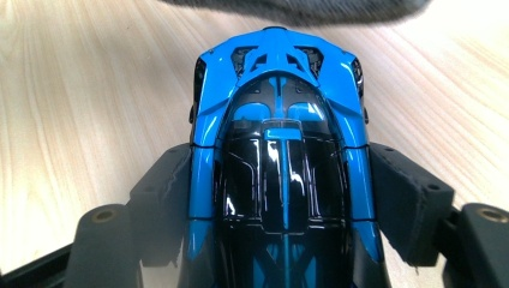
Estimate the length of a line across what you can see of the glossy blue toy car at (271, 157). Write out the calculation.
Physical size ≈ 5.4 cm
Edge pixels: (192, 157), (367, 157)
Size in the image = 367 - 192 = 175 px
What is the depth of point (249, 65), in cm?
9.3
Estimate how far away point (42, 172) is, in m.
0.174
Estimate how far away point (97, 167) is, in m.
0.174
